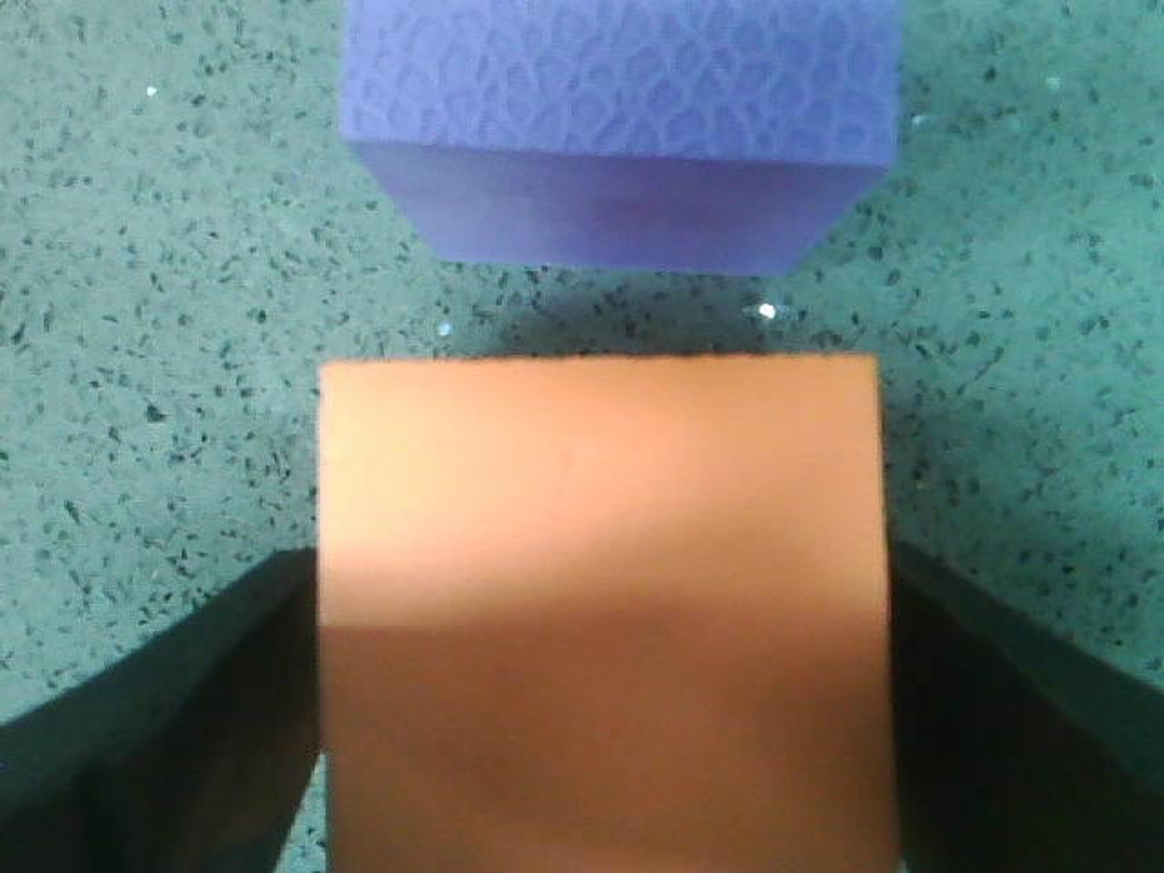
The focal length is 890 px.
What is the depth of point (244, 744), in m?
0.086
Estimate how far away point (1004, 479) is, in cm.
15.1
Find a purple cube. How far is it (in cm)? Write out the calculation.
Position in the image: (648, 135)
Opposite edges: (346, 137), (895, 137)
Size in pixels = 895 - 346 = 549 px
Actual size ≈ 5.9 cm
Depth = focal length × actual size / size in pixels = 890 × 5.9 / 549 = 9.6 cm
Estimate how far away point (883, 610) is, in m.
0.091
